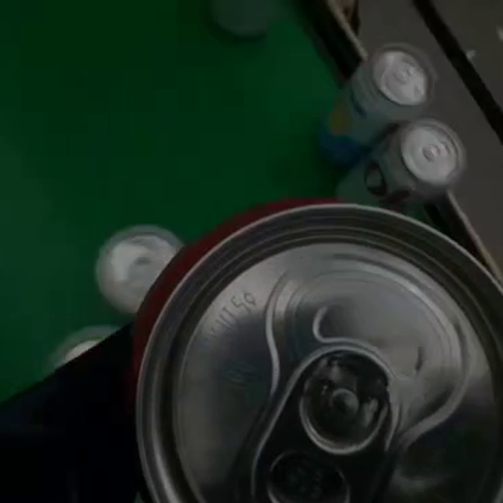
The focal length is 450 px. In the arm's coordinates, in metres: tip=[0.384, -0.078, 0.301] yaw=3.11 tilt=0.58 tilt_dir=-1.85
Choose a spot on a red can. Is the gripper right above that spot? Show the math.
Red can: pixel (336, 356)
Where the gripper would land: (288, 330)
Gap right in the picture ≈ -0.002 m
Gap up in the picture ≈ -0.006 m
Picture right, in the arm's axes = (cos(yaw), sin(yaw)) = (cos(3.11), sin(3.11)) = (-1.000, 0.032)
Picture up, in the arm's axes = (-sin(yaw), cos(yaw)) = (-0.032, -1.000)
Move = gap right * picture right + gap up * picture up = -0.002 * (-1.000, 0.032) + (-0.006) * (-0.032, -1.000) = (0.002, 0.006) m
Target = tip + move = (0.384, -0.078) + (0.002, 0.006) = (0.386, -0.072) m
Length of the move = sqrt(0.002^2 + 0.006^2) = 0.006 m
Lined up (within 0.02 m)? 0.006 < 0.02, so yes
